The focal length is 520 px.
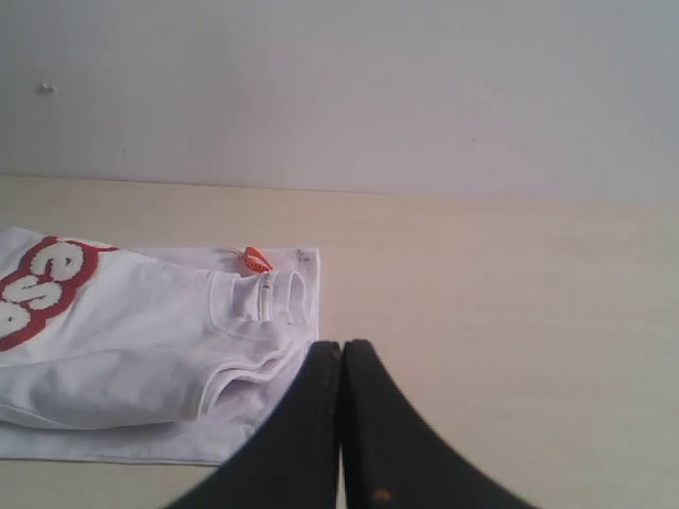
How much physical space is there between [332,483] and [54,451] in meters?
0.33

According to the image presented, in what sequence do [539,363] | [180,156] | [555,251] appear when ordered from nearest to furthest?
[539,363] < [555,251] < [180,156]

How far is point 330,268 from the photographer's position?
1.709ft

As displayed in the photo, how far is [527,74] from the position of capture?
585 mm

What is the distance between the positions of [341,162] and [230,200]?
0.15 m

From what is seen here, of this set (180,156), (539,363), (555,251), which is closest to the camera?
(539,363)

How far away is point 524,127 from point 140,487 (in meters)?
0.53

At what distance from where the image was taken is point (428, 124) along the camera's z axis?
2.072 feet

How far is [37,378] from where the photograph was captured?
1.258ft

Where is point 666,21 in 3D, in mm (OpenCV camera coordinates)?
(337, -219, 540)

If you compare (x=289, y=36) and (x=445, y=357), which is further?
(x=289, y=36)

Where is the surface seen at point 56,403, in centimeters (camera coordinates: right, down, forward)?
(-19.4, 11.6, 36.4)

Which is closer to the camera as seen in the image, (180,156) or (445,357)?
(445,357)

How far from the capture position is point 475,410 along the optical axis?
1.192 feet

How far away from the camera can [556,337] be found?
43.5cm

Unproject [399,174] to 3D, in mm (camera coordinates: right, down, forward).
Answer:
(80, -78, 674)

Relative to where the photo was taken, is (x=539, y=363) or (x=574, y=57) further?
(x=574, y=57)

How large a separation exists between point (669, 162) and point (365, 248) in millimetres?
382

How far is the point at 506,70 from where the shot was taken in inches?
23.06

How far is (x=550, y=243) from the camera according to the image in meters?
0.58

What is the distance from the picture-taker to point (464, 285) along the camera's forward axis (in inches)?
19.63

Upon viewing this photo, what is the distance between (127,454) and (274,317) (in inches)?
6.23

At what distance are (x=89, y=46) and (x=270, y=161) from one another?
248mm
